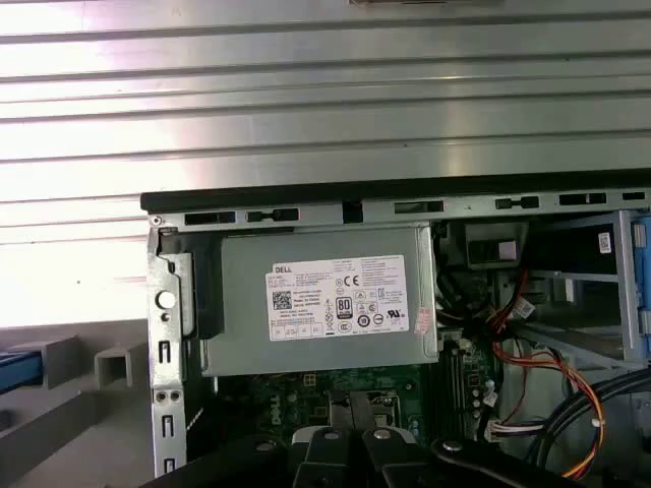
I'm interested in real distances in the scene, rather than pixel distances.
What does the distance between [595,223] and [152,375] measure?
272 mm

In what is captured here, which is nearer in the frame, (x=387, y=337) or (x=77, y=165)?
(x=387, y=337)

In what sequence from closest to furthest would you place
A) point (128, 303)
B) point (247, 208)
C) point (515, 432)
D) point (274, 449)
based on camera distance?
point (274, 449) → point (247, 208) → point (515, 432) → point (128, 303)

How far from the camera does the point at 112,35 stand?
15.06 inches

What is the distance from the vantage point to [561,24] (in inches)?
15.53

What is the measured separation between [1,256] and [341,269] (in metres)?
0.349

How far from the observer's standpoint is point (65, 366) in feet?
1.151

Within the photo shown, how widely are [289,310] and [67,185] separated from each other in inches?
11.40

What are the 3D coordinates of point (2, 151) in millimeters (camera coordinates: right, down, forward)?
(-307, -92, 378)

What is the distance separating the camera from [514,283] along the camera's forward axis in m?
0.365

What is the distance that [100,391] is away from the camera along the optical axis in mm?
367

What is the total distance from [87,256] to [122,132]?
4.82 inches

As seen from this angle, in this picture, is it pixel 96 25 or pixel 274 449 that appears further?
pixel 96 25

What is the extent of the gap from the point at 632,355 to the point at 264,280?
0.208 meters

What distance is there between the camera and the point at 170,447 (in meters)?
0.203

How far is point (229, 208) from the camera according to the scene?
0.213 metres

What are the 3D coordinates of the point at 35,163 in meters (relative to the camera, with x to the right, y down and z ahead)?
(-0.277, -0.082, 0.378)

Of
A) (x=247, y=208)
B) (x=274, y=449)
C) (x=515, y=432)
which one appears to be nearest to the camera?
(x=274, y=449)

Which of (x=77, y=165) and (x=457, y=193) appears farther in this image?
(x=77, y=165)

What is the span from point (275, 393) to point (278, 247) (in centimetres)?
18.8

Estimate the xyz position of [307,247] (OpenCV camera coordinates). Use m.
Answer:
(-0.010, -0.001, 0.223)

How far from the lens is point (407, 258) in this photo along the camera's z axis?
225 mm

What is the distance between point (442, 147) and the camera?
0.388 metres
